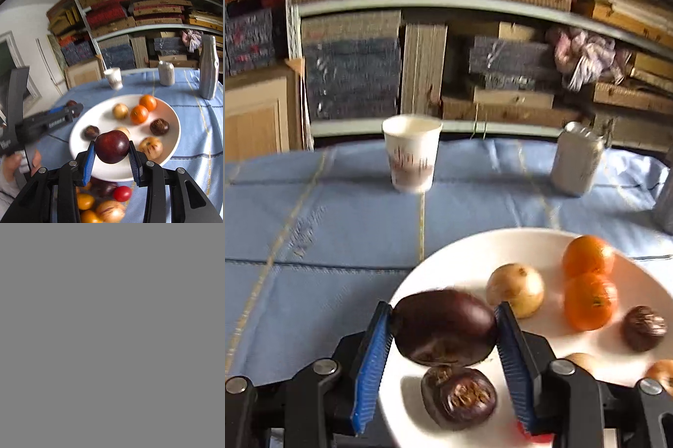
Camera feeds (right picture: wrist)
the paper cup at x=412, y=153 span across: 6.4 centimetres
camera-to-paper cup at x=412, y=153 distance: 34.4 centimetres
